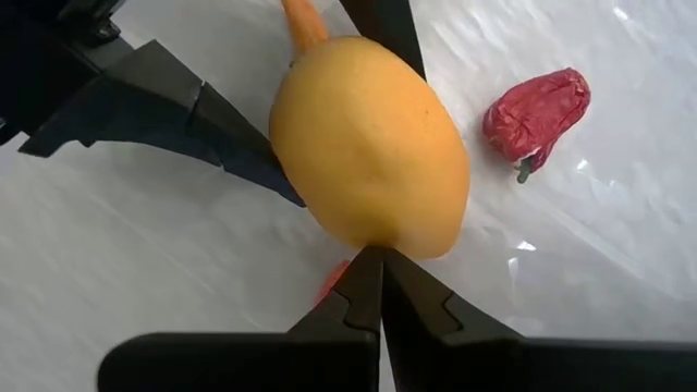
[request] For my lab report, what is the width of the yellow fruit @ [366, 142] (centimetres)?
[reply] 4.8 centimetres
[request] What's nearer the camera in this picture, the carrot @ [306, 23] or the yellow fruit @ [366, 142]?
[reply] The yellow fruit
